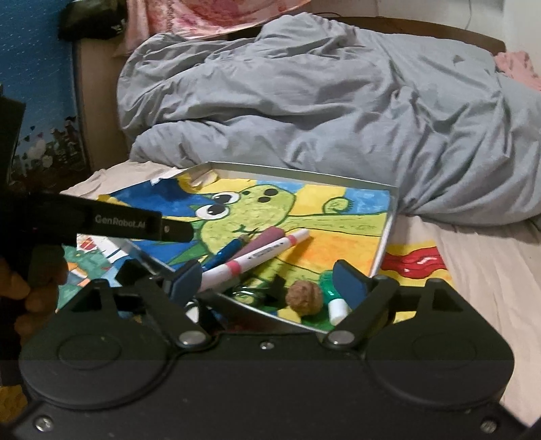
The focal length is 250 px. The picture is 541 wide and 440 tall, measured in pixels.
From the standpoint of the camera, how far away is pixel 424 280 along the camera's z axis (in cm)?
19.8

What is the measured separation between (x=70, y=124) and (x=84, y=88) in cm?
19.3

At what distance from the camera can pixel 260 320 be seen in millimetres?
157

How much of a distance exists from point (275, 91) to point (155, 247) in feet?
1.13

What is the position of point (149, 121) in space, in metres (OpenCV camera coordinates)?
(-0.366, -0.257, 0.680)

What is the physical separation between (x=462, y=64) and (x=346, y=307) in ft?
1.81

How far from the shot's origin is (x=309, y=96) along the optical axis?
0.43m

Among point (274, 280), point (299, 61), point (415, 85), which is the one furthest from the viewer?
point (299, 61)

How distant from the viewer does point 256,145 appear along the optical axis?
43.0 cm

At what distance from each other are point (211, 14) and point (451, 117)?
1175mm

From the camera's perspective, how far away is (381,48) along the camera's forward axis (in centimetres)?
52.4

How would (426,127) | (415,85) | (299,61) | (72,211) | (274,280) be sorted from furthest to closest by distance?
(299,61) → (415,85) → (426,127) → (274,280) → (72,211)

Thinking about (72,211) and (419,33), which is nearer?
(72,211)

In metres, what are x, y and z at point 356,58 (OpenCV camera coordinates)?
(0.190, -0.318, 0.453)

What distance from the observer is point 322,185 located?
37.8 cm

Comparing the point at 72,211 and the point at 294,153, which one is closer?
the point at 72,211

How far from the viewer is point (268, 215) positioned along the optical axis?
33.9 centimetres

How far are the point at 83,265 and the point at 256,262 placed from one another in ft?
0.79

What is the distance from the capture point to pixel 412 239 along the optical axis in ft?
0.85

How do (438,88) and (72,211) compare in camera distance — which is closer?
(72,211)

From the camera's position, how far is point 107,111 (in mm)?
1028

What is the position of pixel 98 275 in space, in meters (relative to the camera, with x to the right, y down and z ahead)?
(-0.206, 0.085, 0.244)

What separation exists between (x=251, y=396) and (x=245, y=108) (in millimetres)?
503
